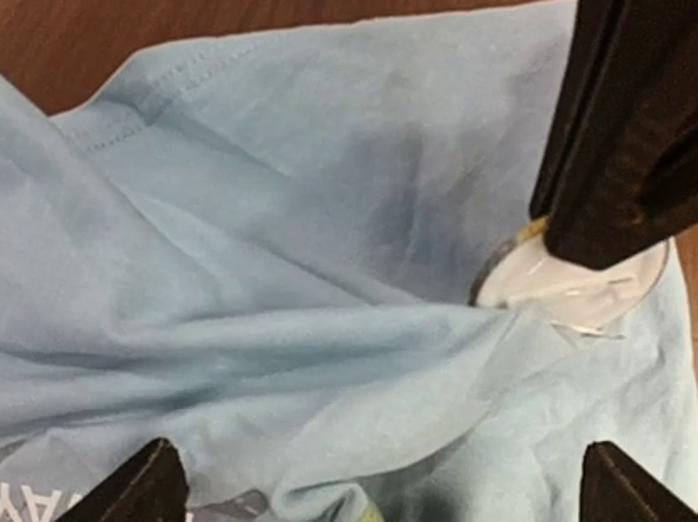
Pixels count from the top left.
fingers-to-shirt at pixel x=243, y=182 vertical offset, gripper frame ... 22 mm up
fingers-to-brooch at pixel x=574, y=275 vertical offset, gripper frame ... 30 mm up
the shirt at pixel x=243, y=182 side relative to gripper (left/right) ... left
the brooch at pixel x=574, y=275 axial distance ahead of gripper ... 21 mm
end effector lateral offset to the brooch at pixel x=574, y=275 ... 35 mm to the right
